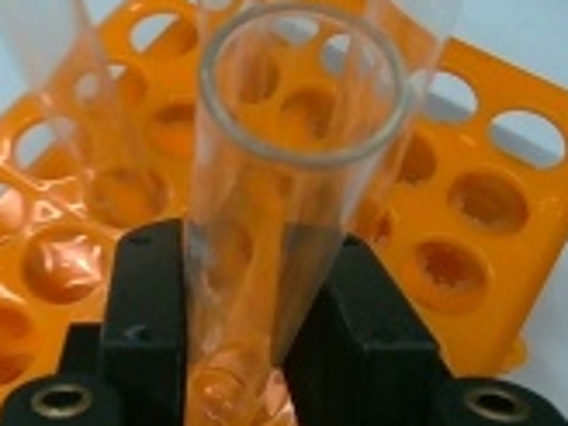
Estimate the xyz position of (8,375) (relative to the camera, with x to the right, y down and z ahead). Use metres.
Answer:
(-0.055, 0.033, 0.143)

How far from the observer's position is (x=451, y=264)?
0.561 ft

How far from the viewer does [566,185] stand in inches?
7.19

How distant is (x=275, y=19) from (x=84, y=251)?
0.348 feet

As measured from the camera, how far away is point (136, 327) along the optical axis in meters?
0.075

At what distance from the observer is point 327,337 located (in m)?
0.082

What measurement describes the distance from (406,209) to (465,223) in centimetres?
1.3

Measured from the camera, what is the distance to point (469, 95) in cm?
20.0

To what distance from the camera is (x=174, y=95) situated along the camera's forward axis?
0.182 m

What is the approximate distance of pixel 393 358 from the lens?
0.073m

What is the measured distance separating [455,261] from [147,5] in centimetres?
10.2

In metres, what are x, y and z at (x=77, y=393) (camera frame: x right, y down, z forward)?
(-0.019, 0.017, 0.068)

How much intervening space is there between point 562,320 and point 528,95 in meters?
0.064

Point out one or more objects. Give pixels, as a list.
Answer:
- clear uncapped tube [282, 174]

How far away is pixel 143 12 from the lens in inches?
7.75
